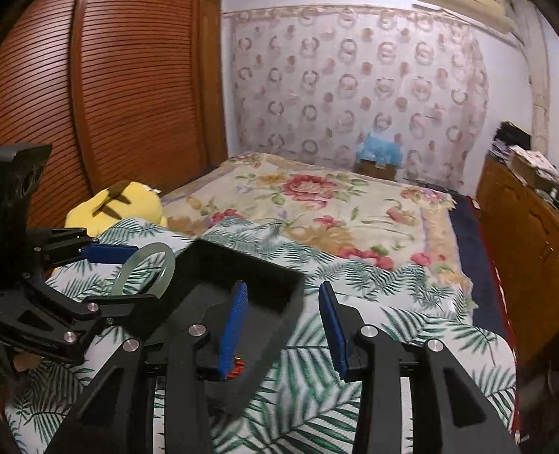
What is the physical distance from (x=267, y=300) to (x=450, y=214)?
1084mm

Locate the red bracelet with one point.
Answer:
(235, 370)

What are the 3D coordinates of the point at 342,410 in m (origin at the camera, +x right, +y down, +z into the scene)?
(0.050, 0.147, 0.132)

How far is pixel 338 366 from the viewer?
0.068 m

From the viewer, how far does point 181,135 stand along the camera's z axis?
1.062m

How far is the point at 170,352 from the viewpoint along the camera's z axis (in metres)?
0.062

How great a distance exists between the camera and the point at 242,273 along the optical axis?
21.7 cm

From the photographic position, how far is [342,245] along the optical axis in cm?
71.7

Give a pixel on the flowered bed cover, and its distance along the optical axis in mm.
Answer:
(321, 205), 957 mm

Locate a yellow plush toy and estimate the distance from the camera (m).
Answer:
[119, 205], 0.584 m

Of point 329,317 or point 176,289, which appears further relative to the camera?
point 176,289

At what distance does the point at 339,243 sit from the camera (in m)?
0.729

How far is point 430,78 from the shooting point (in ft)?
3.875

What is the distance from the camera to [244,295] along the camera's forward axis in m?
0.111

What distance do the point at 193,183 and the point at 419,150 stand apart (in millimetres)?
1709

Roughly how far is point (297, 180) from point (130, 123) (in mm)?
878

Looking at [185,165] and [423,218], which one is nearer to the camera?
[423,218]

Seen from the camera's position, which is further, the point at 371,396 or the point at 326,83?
the point at 326,83

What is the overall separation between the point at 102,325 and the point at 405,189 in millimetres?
1272

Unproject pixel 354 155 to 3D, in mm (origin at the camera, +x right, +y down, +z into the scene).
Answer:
(655, -630, 1845)
